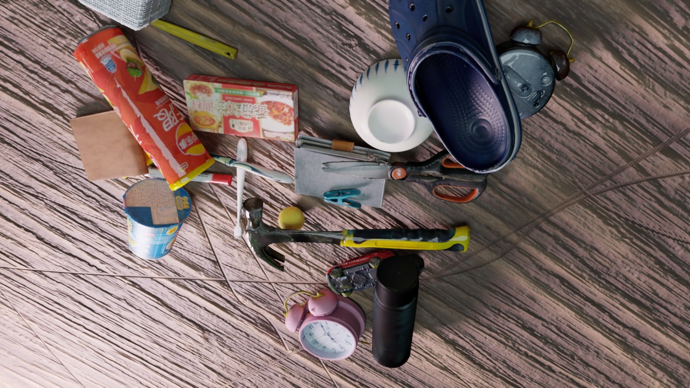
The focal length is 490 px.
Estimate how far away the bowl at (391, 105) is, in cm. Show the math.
Edge pixels: (368, 66), (407, 150)
Physical size across the line of sight: about 11.4 cm
Size in pixels = sqrt((407 - 368)^2 + (150 - 66)^2) = 93 px
Distance from the camera = focal length * physical size / size in pixels = 490 * 11.4 / 93 = 60.1 cm
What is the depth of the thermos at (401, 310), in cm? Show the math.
Edge pixels: (402, 255), (385, 367)
Physical size across the line of sight: about 17.6 cm
Size in pixels = sqrt((402 - 385)^2 + (367 - 255)^2) = 113 px
Distance from the camera = focal length * physical size / size in pixels = 490 * 17.6 / 113 = 76.3 cm
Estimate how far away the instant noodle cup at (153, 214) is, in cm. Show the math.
Edge pixels: (157, 178), (157, 259)
Physical size across the line of sight: about 12.8 cm
Size in pixels = 259 - 178 = 81 px
Distance from the camera = focal length * physical size / size in pixels = 490 * 12.8 / 81 = 77.4 cm
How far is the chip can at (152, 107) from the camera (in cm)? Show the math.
Edge pixels: (91, 34), (195, 176)
Physical size across the line of sight: about 23.6 cm
Size in pixels = sqrt((195 - 91)^2 + (176 - 34)^2) = 176 px
Distance from the camera = focal length * physical size / size in pixels = 490 * 23.6 / 176 = 65.7 cm
